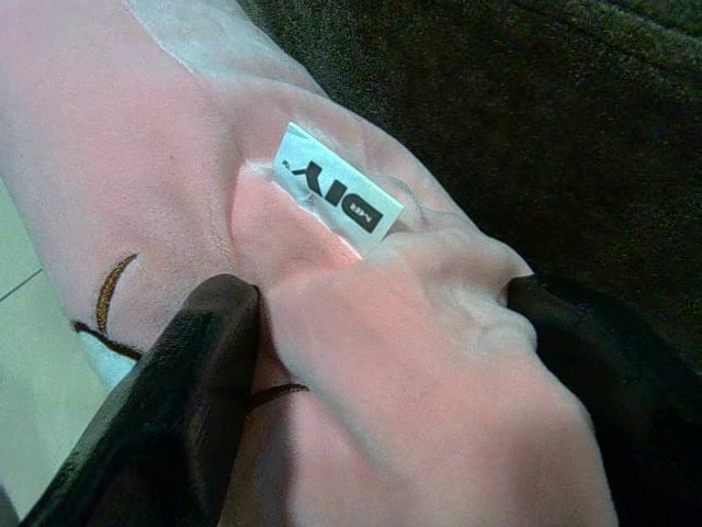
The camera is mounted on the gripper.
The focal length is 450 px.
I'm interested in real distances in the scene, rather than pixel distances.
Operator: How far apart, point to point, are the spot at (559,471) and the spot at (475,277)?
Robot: The 3D distance between the spot at (559,471) and the spot at (475,277) comes to 37 millimeters.
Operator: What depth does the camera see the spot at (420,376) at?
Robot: The distance between the lens and the spot at (420,376) is 69 millimeters.
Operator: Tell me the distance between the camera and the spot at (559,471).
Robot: The spot at (559,471) is at a depth of 61 millimeters.
